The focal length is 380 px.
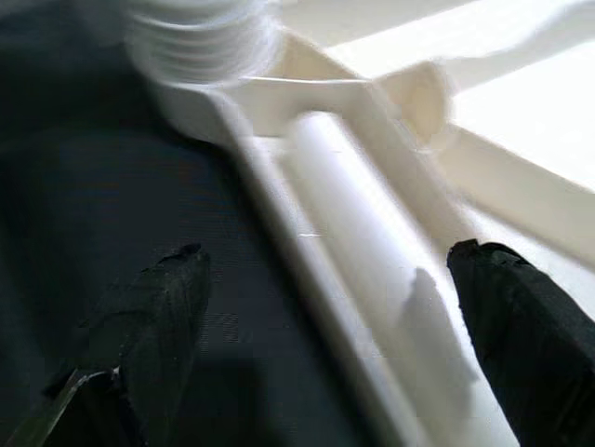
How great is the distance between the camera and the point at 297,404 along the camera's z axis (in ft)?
0.425

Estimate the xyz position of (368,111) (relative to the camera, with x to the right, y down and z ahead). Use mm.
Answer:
(29, -44, 152)

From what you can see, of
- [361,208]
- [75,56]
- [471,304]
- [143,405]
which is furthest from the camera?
[75,56]

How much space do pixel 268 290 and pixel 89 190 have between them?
0.285ft

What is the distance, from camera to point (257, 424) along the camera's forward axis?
129 millimetres

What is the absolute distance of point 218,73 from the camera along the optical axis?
14.2 centimetres

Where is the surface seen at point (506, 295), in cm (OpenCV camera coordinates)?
(4.2, 1.5, 7.5)

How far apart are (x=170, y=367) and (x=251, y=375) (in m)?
0.066

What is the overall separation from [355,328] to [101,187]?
0.118m

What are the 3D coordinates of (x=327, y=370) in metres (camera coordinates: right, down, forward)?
(0.011, 0.052, 0.131)

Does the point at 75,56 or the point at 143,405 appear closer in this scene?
the point at 143,405

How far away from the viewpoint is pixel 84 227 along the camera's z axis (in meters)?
0.153

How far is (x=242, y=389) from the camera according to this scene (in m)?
0.133

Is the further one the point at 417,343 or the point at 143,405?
the point at 417,343

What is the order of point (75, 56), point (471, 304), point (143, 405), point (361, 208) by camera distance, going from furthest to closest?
1. point (75, 56)
2. point (361, 208)
3. point (471, 304)
4. point (143, 405)

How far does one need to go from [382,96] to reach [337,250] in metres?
0.070

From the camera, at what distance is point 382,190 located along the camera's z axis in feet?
0.432

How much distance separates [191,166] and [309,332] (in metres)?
0.086

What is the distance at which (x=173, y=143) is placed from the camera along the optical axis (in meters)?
0.170

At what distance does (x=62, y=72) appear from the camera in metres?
0.186

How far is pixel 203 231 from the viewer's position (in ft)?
0.492

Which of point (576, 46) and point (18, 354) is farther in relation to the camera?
point (576, 46)

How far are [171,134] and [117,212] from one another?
0.143ft
